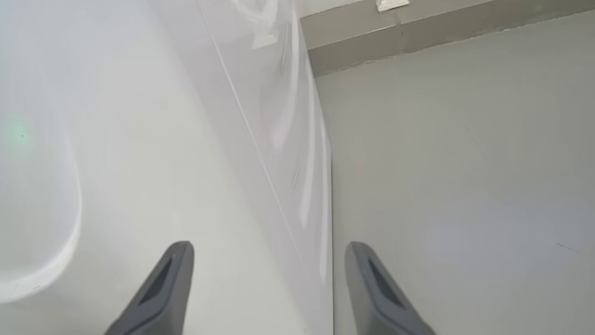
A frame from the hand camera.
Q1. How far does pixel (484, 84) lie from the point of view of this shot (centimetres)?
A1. 74.5 centimetres

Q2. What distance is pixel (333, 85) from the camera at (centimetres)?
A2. 89.9 centimetres

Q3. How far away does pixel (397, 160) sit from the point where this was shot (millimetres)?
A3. 663 millimetres

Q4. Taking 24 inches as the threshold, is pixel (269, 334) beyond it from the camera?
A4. no

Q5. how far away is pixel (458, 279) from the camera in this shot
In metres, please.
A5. 0.470 metres

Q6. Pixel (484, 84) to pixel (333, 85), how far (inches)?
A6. 12.0 inches

